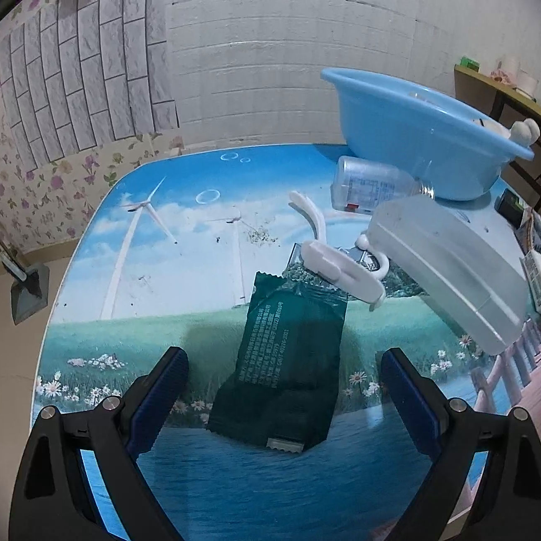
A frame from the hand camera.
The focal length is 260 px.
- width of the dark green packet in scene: 1.9 inches
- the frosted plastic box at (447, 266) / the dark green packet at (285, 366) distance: 3.7 inches
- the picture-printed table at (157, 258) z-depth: 6.3 inches
